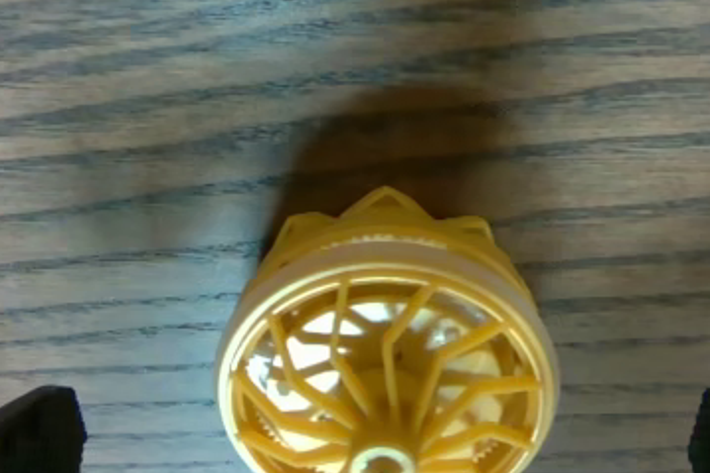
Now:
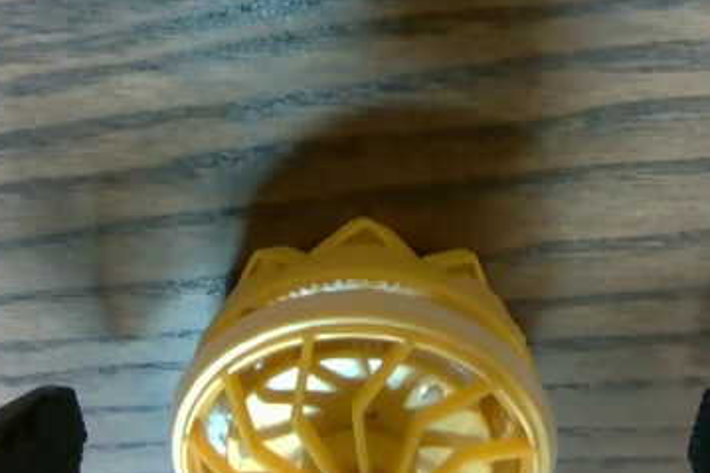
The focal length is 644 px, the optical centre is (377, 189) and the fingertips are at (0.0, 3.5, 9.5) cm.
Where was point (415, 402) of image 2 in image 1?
[435, 343]
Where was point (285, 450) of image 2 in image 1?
[322, 386]
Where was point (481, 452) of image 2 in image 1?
[493, 386]
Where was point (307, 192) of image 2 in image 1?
[337, 163]
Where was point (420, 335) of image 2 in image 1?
[440, 279]
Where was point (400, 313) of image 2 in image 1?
[423, 261]
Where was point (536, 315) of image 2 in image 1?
[540, 278]
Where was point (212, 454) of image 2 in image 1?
[255, 390]
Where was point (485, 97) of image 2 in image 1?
[494, 77]
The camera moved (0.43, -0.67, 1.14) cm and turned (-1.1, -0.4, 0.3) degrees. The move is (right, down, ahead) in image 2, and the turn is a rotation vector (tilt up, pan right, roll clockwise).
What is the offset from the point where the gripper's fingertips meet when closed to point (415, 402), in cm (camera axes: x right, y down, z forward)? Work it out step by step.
Same point in image 1: (435, 343)
Lens distortion: small
Without the rotation = (435, 343) rotated by (1.1, 0.4, -0.3) degrees = (440, 330)
Parallax in y = 330 - 402 = -72 px
Pixels from centre = 330 - 189 = 141 px
Depth = (focal length * move down - pixels from centre * move ahead) / parallax = (644 * (-0.67) - 141 * 1.14) / (-72) = (-431.48 - 160.74) / (-72) = -592.22 / (-72) = 8.2 cm
Right of the camera = (x - centre x) * depth / focal length = (415 - 377) * 8.2 / 644 = 0.5 cm
Down from the camera = (y - centre y) * depth / focal length = (402 - 189) * 8.2 / 644 = 2.7 cm
From the fingertips = (right, down, depth) - fingertips = (0.5, 2.7, 8.2) - (0.0, 3.5, 9.5) = (0.5, -0.8, -1.3) cm
Between the fingers? maybe
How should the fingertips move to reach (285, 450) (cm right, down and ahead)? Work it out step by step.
Same point in image 1: (322, 386)
Lens distortion: small
Without the rotation = (322, 386) rotated by (1.1, 0.4, -0.3) degrees = (328, 373)
Parallax in y = 373 - 450 = -77 px
Pixels from centre = 373 - 189 = 184 px
Depth = (focal length * move down - pixels from centre * move ahead) / parallax = (644 * (-0.67) - 184 * 1.14) / (-77) = (-431.48 - 209.76) / (-77) = -641.24 / (-77) = 8.3 cm
Right of the camera = (x - centre x) * depth / focal length = (285 - 377) * 8.3 / 644 = -1.2 cm
Down from the camera = (y - centre y) * depth / focal length = (450 - 189) * 8.3 / 644 = 3.4 cm
From the fingertips = (right, down, depth) - fingertips = (-1.2, 3.4, 8.3) - (0.0, 3.5, 9.5) = (-1.2, -0.1, -1.2) cm
Between the fingers? yes
